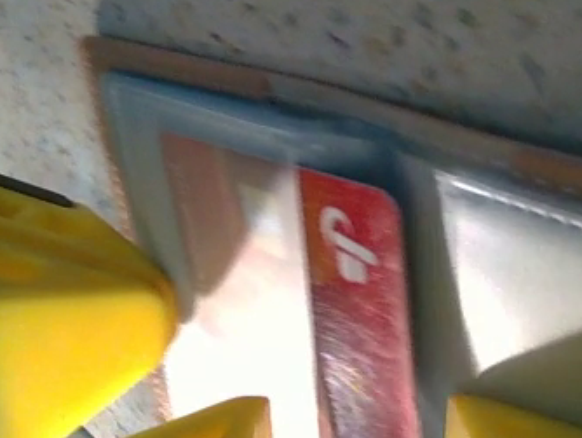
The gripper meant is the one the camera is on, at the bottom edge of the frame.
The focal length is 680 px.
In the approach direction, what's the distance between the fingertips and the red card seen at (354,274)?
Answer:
1.1 centimeters
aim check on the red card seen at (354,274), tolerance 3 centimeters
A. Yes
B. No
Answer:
A.
